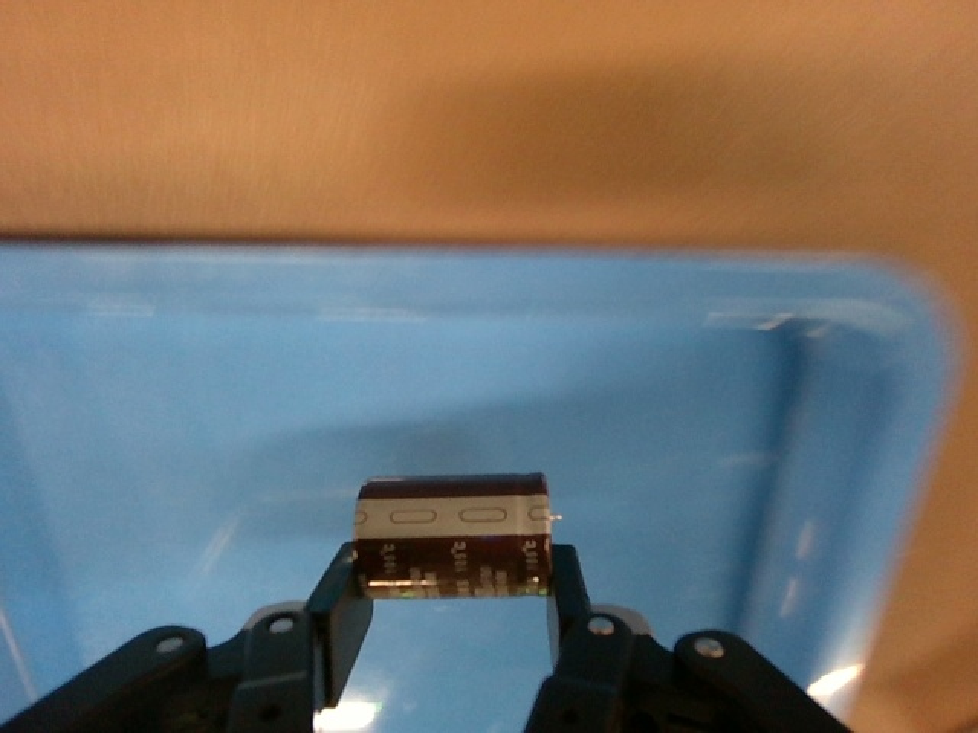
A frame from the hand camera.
- Let's figure out how wide the capacitor near (x=453, y=538) is. Give it in m.
- 0.03 meters
- Need the capacitor near (x=453, y=538)'s length. Give it in m.
- 0.05 meters
